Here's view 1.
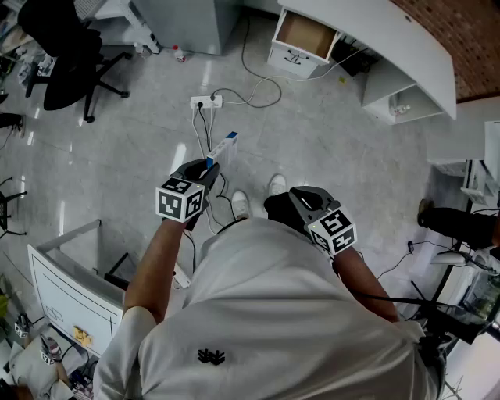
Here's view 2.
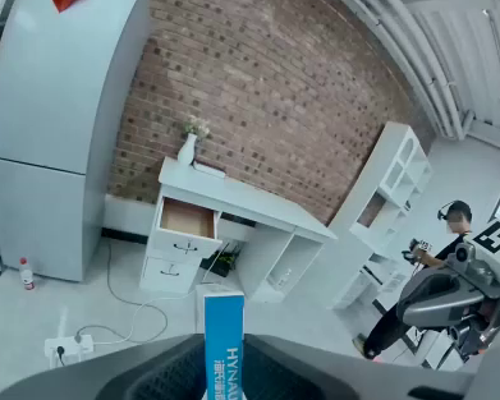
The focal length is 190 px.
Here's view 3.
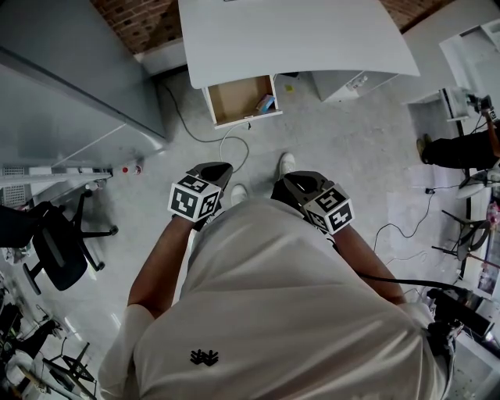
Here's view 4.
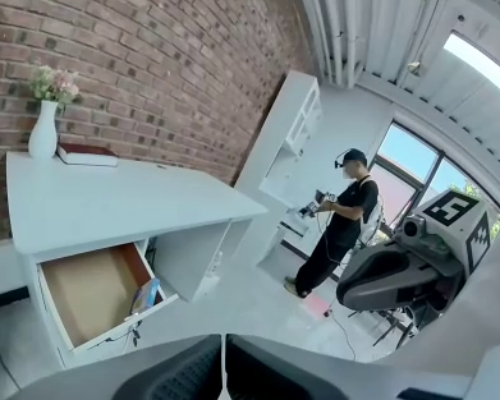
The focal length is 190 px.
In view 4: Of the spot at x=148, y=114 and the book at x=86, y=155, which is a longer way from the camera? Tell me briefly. Probably the spot at x=148, y=114.
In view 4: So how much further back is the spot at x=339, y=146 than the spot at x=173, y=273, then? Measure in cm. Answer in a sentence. It's 189 cm farther away.
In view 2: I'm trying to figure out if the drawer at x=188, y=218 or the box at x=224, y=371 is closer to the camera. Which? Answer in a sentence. That would be the box.
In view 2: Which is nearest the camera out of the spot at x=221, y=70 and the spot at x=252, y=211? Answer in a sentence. That's the spot at x=252, y=211.
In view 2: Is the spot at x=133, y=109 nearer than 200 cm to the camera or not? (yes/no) yes
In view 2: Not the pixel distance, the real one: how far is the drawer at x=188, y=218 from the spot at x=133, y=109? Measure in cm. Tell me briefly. Approximately 89 cm.
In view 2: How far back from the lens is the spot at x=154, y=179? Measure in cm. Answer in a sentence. The camera is 144 cm from the spot at x=154, y=179.
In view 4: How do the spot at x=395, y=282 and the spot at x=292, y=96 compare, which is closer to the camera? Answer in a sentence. It's the spot at x=395, y=282.
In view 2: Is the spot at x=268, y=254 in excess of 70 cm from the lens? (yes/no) yes
